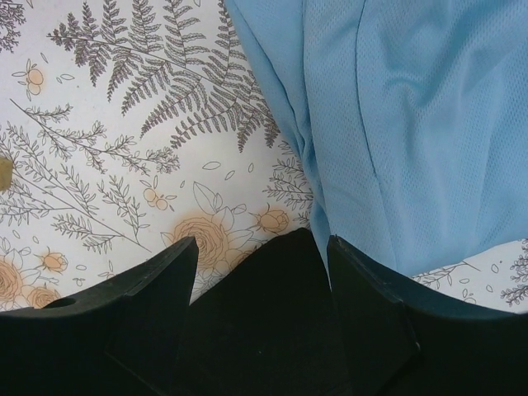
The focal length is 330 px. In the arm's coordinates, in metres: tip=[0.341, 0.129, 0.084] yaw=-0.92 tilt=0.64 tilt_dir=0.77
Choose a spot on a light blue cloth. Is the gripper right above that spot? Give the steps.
Light blue cloth: at (397, 98)
Where the gripper would land: (272, 204)
Error right in the image ≈ 0.067 m
Error up in the image ≈ 0.066 m
Image right, in the arm's axes = (cos(yaw), sin(yaw)) = (cos(-0.92), sin(-0.92)) = (0.606, -0.796)
Image up, in the arm's axes = (-sin(yaw), cos(yaw)) = (0.796, 0.606)
Move = error right * image right + error up * image up = 0.067 * (0.606, -0.796) + 0.066 * (0.796, 0.606) = (0.093, -0.013) m
Goal = tip + move = (0.341, 0.129) + (0.093, -0.013) = (0.434, 0.116) m
Length of the move = sqrt(0.093^2 + (-0.013)^2) = 0.094 m
Lined up (within 0.02 m)? 0.094 >= 0.02, so no
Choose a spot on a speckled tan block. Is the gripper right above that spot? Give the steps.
Speckled tan block: at (6, 165)
Where the gripper would land: (272, 204)
Error right in the image ≈ -0.185 m
Error up in the image ≈ 0.024 m
Image right, in the arm's axes = (cos(yaw), sin(yaw)) = (cos(-0.92), sin(-0.92)) = (0.606, -0.796)
Image up, in the arm's axes = (-sin(yaw), cos(yaw)) = (0.796, 0.606)
Move = error right * image right + error up * image up = -0.185 * (0.606, -0.796) + 0.024 * (0.796, 0.606) = (-0.093, 0.162) m
Goal = tip + move = (0.341, 0.129) + (-0.093, 0.162) = (0.248, 0.291) m
Length of the move = sqrt((-0.093)^2 + 0.162^2) = 0.187 m
Lined up (within 0.02 m)? 0.187 >= 0.02, so no
